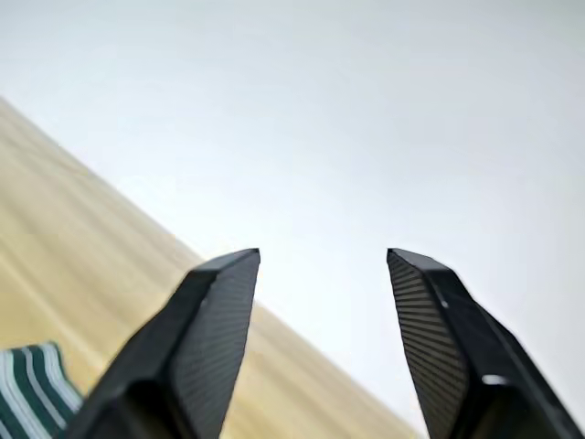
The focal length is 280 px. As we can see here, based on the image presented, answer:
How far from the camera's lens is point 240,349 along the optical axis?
0.088 m

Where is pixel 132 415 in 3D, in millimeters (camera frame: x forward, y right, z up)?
(49, -28, -32)

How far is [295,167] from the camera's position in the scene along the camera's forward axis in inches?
20.34

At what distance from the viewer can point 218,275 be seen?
6.8 centimetres

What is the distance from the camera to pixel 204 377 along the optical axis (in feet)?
0.207

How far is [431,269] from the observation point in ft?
0.235

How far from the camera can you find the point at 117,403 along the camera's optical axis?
0.046m

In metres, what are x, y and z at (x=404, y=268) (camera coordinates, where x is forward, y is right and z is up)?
(0.082, 0.033, -0.010)

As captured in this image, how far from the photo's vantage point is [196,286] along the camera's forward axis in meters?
0.066

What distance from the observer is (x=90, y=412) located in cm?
4.4
